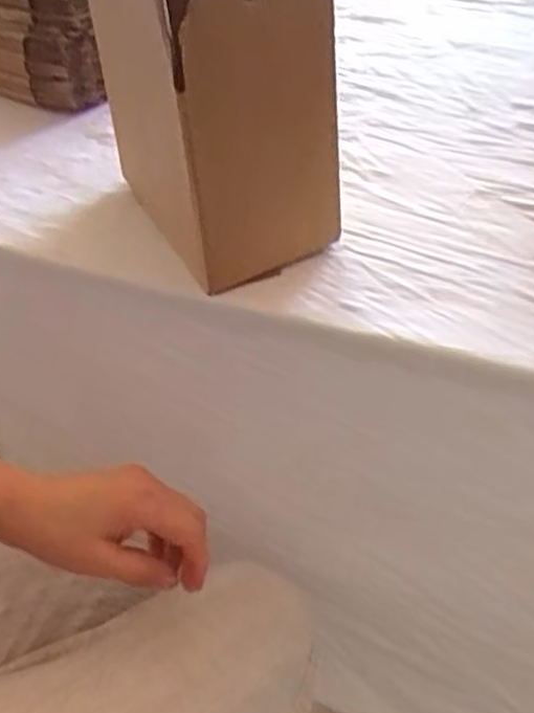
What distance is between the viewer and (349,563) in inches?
24.69

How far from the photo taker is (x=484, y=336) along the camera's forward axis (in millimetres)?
437

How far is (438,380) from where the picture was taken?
441 mm

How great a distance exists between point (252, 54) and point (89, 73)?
39.2 centimetres

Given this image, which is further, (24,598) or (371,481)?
(24,598)

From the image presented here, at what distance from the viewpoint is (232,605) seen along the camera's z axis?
0.561 meters

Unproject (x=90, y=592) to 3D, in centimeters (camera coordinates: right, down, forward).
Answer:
(-15.0, 20.1, 66.3)

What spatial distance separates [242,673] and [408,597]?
0.526 ft

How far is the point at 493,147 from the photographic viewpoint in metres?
0.642

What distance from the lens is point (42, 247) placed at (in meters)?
0.566

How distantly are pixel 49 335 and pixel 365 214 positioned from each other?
265 millimetres

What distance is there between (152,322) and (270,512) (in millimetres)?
200

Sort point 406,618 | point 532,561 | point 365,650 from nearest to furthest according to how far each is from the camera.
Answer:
1. point 532,561
2. point 406,618
3. point 365,650

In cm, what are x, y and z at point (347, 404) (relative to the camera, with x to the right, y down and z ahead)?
(5.0, 3.0, 48.9)

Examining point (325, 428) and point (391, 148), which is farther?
point (391, 148)

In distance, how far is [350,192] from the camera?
590mm

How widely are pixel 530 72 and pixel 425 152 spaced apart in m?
0.233

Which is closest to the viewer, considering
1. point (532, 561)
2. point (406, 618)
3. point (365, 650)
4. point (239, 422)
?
point (532, 561)

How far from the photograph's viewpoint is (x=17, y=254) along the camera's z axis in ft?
1.844

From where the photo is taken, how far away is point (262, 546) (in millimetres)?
678

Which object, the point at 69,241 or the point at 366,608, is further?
the point at 366,608

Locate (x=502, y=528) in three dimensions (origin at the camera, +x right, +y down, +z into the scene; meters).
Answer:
(0.149, 0.109, 0.494)

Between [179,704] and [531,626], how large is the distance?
0.253 m
